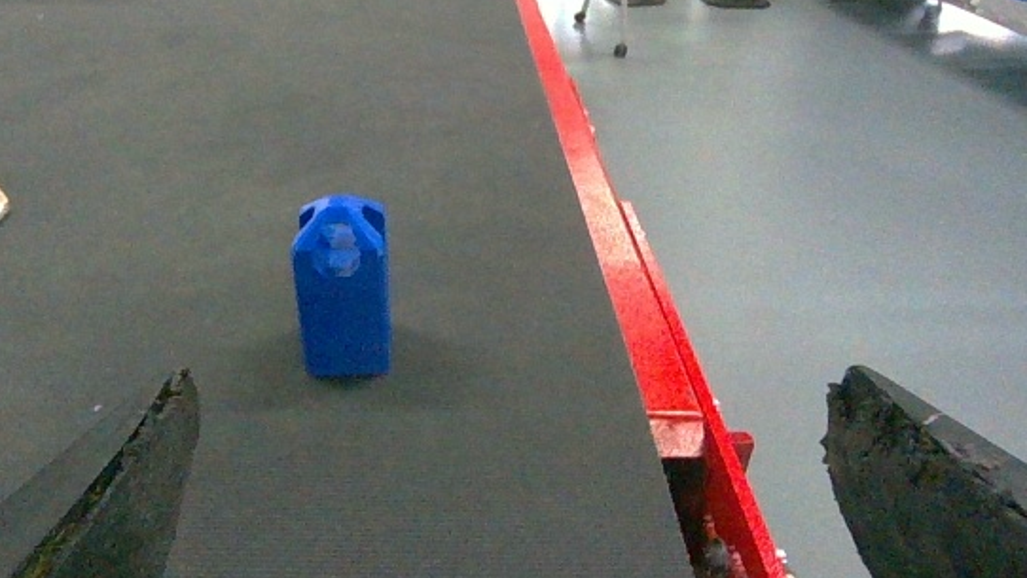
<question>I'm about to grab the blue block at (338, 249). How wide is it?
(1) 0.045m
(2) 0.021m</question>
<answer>(1)</answer>
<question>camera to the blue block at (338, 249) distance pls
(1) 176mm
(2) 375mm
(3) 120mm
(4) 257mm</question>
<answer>(2)</answer>
